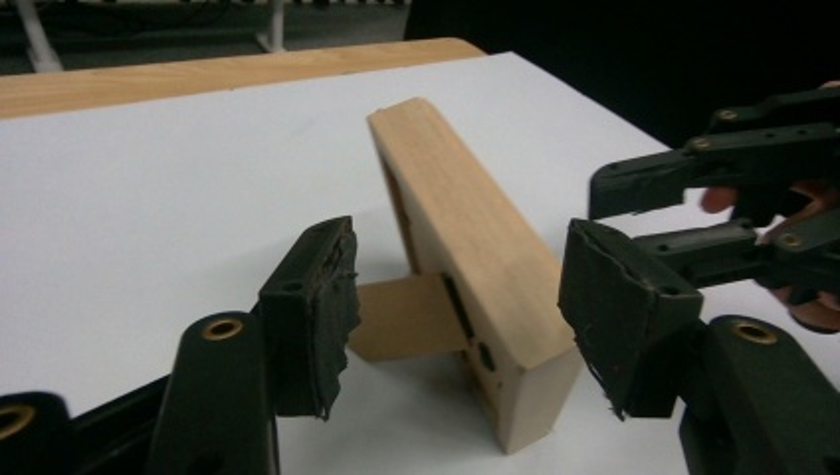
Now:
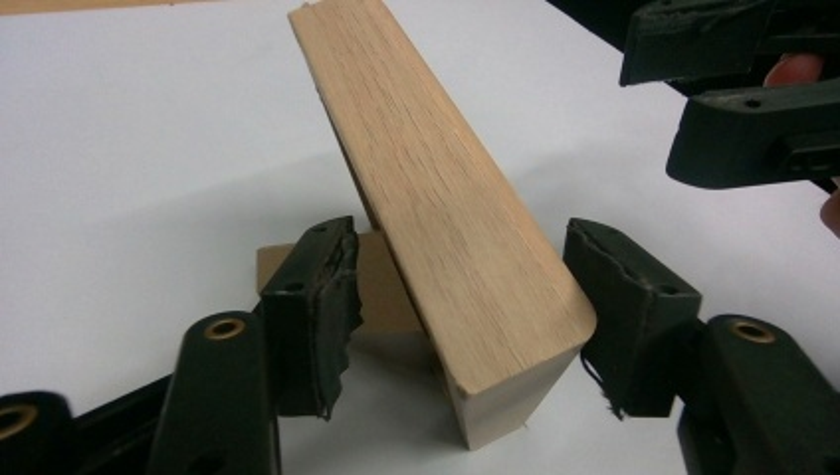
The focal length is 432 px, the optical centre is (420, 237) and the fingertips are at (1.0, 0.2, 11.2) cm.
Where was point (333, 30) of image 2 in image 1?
[403, 129]
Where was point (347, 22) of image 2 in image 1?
[412, 123]
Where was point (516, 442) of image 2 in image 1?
[546, 447]
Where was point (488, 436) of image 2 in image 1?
[523, 439]
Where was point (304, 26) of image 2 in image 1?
[380, 127]
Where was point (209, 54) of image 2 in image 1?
[266, 129]
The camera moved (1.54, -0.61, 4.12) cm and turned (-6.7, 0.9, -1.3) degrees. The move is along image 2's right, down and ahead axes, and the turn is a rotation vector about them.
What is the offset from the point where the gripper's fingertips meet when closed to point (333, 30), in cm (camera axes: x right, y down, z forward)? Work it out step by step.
In image 1: (403, 129)
Lens distortion: small
Without the rotation = (403, 129) rotated by (6.7, -0.9, 1.3) degrees = (399, 73)
Parallax in x = 399 - 333 = 66 px
Pixels from centre = 399 - 420 = -21 px
Depth = (focal length * move right - pixels from centre * move ahead) / parallax = (432 * 1.54 - (-21) * 4.12) / 66 = (665.28 - (-86.52)) / 66 = 751.8 / 66 = 11.4 cm
Right of the camera = (x - centre x) * depth / focal length = (333 - 420) * 11.4 / 432 = -2.3 cm
Down from the camera = (y - centre y) * depth / focal length = (30 - 237) * 11.4 / 432 = -5.5 cm
From the fingertips = (right, down, depth) - fingertips = (-2.3, -5.5, 11.4) - (1.0, 0.2, 11.2) = (-3.3, -5.7, 0.2) cm
Is that point where the fingertips would close? no
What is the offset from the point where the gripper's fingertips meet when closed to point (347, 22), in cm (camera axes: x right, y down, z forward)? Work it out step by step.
In image 1: (412, 123)
Lens distortion: small
Without the rotation = (412, 123) rotated by (6.7, -0.9, 1.3) degrees = (408, 67)
Parallax in x = 408 - 347 = 61 px
Pixels from centre = 408 - 420 = -12 px
Depth = (focal length * move right - pixels from centre * move ahead) / parallax = (432 * 1.54 - (-12) * 4.12) / 61 = (665.28 - (-49.44)) / 61 = 714.72 / 61 = 11.7 cm
Right of the camera = (x - centre x) * depth / focal length = (347 - 420) * 11.7 / 432 = -2.0 cm
Down from the camera = (y - centre y) * depth / focal length = (22 - 237) * 11.7 / 432 = -5.8 cm
From the fingertips = (right, down, depth) - fingertips = (-2.0, -5.8, 11.7) - (1.0, 0.2, 11.2) = (-3.0, -6.0, 0.5) cm
Is that point where the fingertips would close? no
